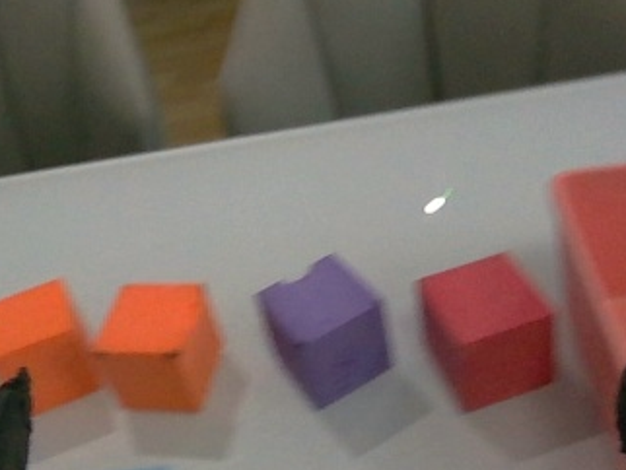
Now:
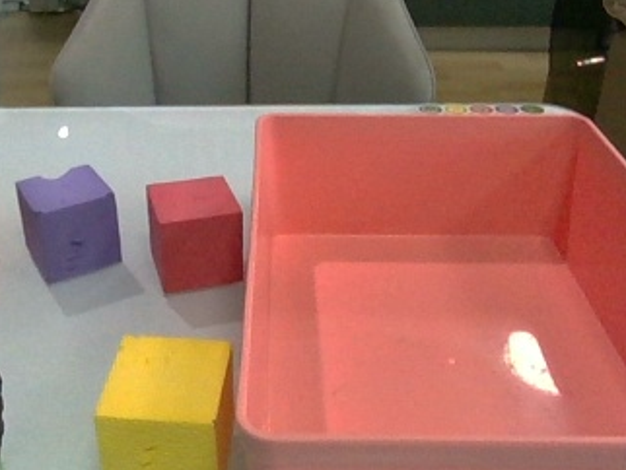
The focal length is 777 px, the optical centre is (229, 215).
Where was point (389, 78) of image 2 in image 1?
[618, 32]
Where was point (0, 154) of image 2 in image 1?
[199, 216]
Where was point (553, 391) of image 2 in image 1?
out of view
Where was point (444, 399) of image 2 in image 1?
out of view
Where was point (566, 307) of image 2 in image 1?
out of view
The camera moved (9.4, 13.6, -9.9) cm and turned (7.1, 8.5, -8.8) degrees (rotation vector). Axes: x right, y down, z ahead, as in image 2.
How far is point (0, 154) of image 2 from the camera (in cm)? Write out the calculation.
Match in image 1: (199, 216)
Lens distortion: small
Corrected for the turn = (199, 216) rotated by (-7.1, -8.5, 8.8) degrees = (74, 300)
Parallax in y = 300 - 154 = 146 px
Pixels from centre = 300 - 215 = 85 px
Depth = (focal length * move down - pixels from centre * move ahead) / parallax = (777 * 13.6 - 85 * (-9.9)) / 146 = (10567.2 - (-841.5)) / 146 = 11408.7 / 146 = 78.1 cm
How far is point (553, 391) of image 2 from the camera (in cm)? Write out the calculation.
Match in image 1: out of view, so can't triangulate
Depth by eye ≈ 47.0 cm
